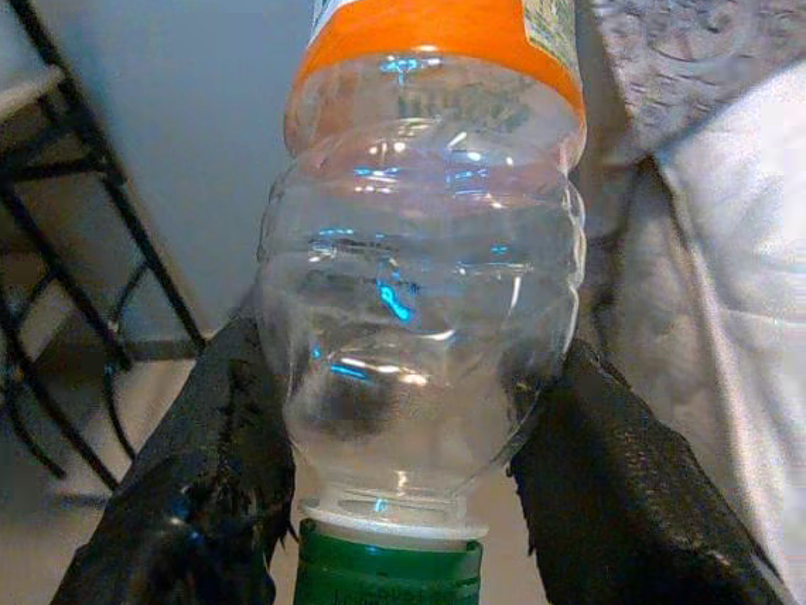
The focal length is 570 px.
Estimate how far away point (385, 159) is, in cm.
7.9
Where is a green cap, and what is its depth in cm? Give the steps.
Pixel: (364, 595)
Opposite edges: (297, 582), (479, 596)
Apparent size = √((479 − 297)² + (596 − 582)²) = 183 px
Actual size ≈ 2.5 cm
Depth = focal length × actual size / apparent size = 570 × 2.5 / 183 = 7.8 cm
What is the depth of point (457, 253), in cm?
7.6
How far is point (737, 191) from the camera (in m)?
0.404
